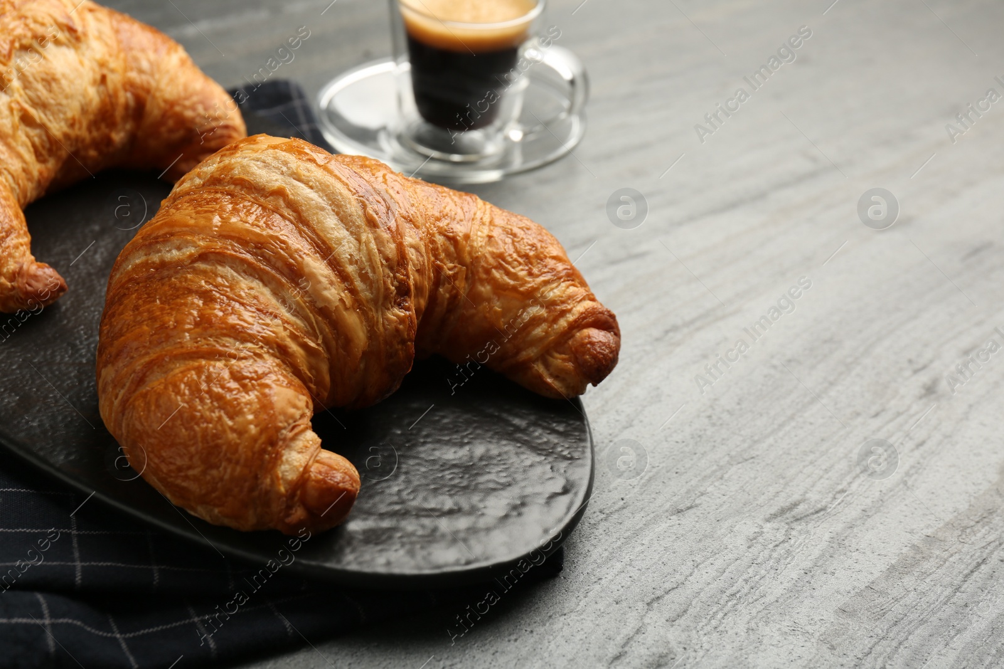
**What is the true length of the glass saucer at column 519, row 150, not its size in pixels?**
~10.5 cm

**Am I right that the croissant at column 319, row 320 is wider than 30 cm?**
no

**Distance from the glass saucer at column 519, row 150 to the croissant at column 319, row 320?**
~17.7 cm

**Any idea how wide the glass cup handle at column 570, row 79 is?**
~2.2 cm

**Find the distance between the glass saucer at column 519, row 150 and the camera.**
~53.4 cm

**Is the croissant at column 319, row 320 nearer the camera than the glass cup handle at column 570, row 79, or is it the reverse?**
the croissant

